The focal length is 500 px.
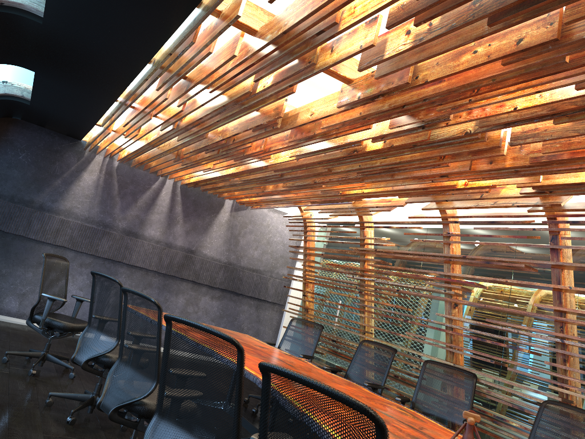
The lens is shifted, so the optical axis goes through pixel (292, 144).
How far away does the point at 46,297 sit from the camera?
5769 millimetres

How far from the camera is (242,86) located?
4217 mm

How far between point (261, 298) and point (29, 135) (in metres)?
5.17

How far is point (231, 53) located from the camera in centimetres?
354

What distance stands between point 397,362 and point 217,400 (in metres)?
5.79

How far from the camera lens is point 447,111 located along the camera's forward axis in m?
3.49

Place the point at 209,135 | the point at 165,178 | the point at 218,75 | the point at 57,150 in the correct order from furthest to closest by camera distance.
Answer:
the point at 165,178, the point at 57,150, the point at 209,135, the point at 218,75

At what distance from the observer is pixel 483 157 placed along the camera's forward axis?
408cm

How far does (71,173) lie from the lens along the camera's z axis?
8567 millimetres

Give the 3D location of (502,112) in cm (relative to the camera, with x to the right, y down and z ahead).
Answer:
(136, -20, 324)

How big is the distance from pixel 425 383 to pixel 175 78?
4010mm

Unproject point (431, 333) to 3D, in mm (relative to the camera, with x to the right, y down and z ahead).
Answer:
(1970, 2678, 7096)

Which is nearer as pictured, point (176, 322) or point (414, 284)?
point (176, 322)

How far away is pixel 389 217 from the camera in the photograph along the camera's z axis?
8669 millimetres

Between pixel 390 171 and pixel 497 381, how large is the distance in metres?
3.03

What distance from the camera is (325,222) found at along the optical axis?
791 centimetres

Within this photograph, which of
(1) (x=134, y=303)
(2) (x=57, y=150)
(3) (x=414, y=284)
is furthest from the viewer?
(2) (x=57, y=150)

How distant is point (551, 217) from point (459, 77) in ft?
8.15

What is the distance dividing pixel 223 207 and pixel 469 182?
5.83 metres

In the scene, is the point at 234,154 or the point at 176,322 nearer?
the point at 176,322

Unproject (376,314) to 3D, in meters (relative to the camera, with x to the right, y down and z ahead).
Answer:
(1.11, 2.24, 6.60)

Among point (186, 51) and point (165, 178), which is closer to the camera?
point (186, 51)

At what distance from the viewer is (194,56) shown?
3.66 metres
